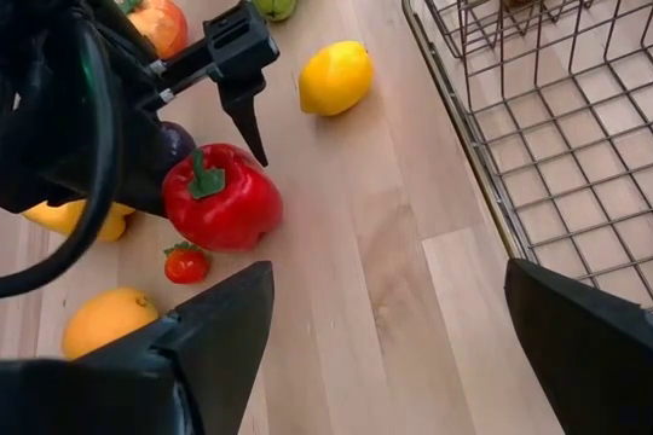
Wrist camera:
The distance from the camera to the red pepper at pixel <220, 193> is 275 mm.
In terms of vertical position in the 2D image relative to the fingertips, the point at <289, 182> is further up.
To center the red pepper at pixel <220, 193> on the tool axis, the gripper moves 101 mm left and 25 mm down.
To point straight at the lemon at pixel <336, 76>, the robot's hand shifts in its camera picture up.
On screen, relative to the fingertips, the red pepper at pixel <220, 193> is higher.
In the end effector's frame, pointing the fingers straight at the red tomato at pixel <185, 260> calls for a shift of 144 mm left and 90 mm down.
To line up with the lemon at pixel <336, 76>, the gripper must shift left.
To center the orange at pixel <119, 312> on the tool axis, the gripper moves 188 mm left and 119 mm down.
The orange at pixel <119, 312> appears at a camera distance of 301 mm.
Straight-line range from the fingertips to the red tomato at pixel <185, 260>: 257 mm.
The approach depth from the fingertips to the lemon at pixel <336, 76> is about 239 mm.
